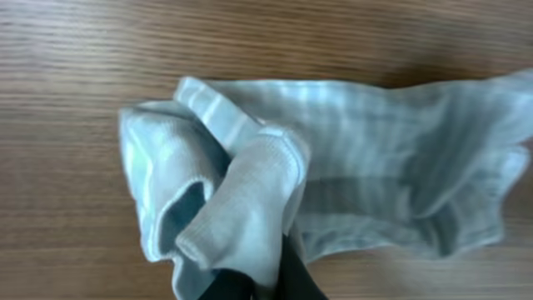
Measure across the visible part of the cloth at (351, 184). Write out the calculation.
True size ≈ 22.0 cm
Endpoints: (130, 189), (515, 181)
Size in the image = sqrt((515 - 130)^2 + (189 - 181)^2) = 385 px
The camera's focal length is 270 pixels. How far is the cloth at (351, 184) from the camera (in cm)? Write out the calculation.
Distance = focal length * true size / size in the image = 270 * 22.0 / 385 = 15.4 cm
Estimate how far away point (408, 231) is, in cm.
16.0
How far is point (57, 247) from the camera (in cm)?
15.5
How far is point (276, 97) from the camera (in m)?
0.138
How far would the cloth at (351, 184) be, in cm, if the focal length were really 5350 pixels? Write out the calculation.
Distance = focal length * true size / size in the image = 5350 * 22.0 / 385 = 305.7 cm
